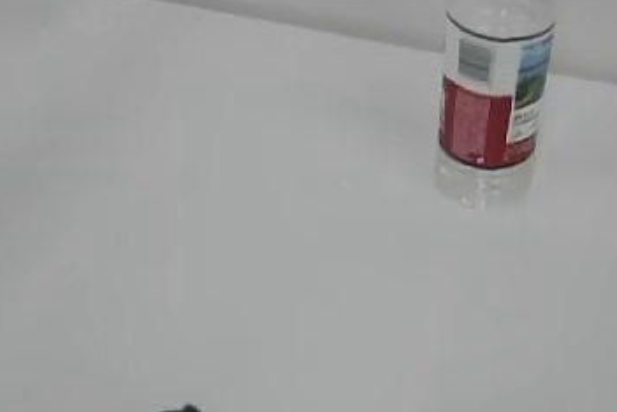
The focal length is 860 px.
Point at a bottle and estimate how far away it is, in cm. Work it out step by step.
Location: (503, 2)
Opposite edges: (448, 31), (553, 39)
Size in pixels = sqrt((553 - 448)^2 + (39 - 31)^2) = 105 px
Actual size ≈ 5.9 cm
Depth = focal length * actual size / size in pixels = 860 * 5.9 / 105 = 48.3 cm
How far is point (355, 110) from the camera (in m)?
0.62
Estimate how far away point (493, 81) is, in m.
0.49
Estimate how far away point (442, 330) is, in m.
0.47
